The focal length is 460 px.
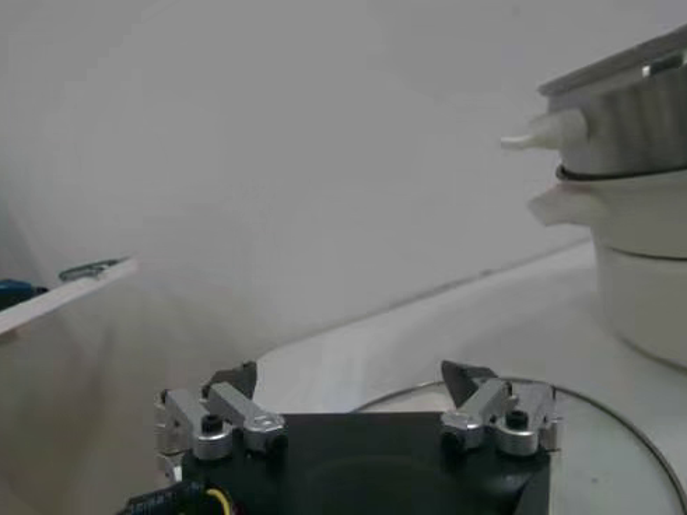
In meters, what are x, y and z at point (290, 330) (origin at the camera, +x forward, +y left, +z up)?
(0.734, 0.086, -0.117)

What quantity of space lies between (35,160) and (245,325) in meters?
0.418

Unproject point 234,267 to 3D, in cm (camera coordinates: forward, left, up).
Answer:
(71.6, 17.2, -1.7)

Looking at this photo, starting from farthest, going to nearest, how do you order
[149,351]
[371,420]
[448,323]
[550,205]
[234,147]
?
[149,351] > [234,147] > [448,323] > [550,205] > [371,420]

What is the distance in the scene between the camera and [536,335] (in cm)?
46.3

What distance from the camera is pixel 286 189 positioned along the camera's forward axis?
0.682 metres

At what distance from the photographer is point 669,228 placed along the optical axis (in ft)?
0.955

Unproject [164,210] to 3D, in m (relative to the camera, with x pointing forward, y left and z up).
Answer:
(0.702, 0.278, 0.072)

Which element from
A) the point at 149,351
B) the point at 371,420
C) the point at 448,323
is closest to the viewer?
the point at 371,420

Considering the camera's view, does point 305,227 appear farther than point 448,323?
Yes

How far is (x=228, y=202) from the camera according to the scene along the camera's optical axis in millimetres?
692

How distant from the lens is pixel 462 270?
69.2cm

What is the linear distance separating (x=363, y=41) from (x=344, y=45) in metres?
0.025

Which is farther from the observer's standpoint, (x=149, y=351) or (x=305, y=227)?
(x=149, y=351)

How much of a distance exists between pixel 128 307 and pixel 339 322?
35.0cm

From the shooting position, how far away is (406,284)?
2.309 feet

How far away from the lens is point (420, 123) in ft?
2.124

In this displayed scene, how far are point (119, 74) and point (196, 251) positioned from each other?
0.916 feet

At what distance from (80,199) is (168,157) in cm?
16.5

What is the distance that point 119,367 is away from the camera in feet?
2.518

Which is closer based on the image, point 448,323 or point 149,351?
point 448,323

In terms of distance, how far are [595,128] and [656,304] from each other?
12.6 cm

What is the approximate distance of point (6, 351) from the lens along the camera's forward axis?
77.4 cm
